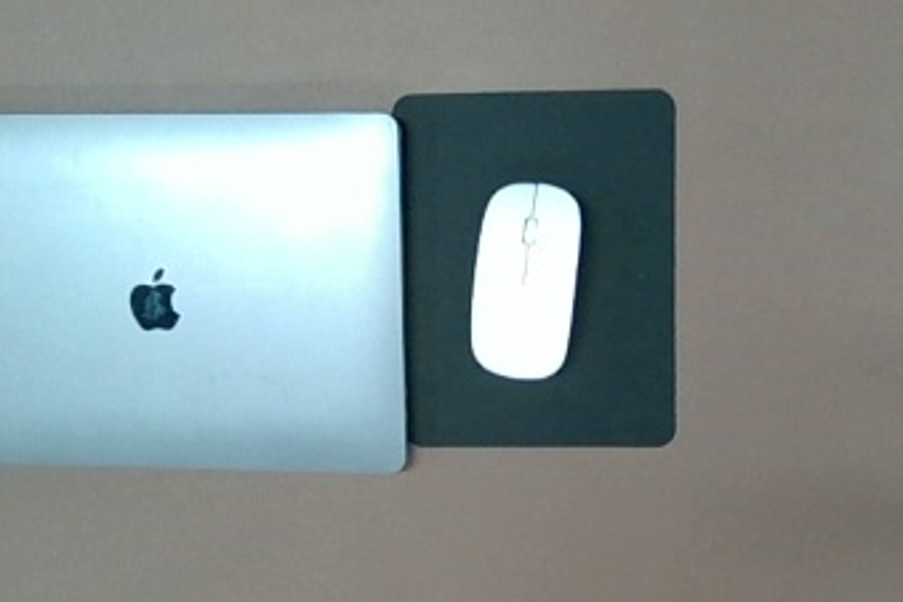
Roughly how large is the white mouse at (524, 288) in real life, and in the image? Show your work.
Real span ≈ 11.4 cm
Edges: (514, 379), (536, 183)
Apparent span = sqrt((536 - 514)^2 + (379 - 183)^2) = 197 px
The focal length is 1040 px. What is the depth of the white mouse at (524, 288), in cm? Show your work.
Depth = focal length * real span / apparent span = 1040 * 11.4 / 197 = 60.2 cm
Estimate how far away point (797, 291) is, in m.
0.603
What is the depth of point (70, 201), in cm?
60.8
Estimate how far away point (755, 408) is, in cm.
61.4
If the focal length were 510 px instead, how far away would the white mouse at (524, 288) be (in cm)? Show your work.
Depth = focal length * real span / apparent span = 510 * 11.4 / 197 = 29.5 cm
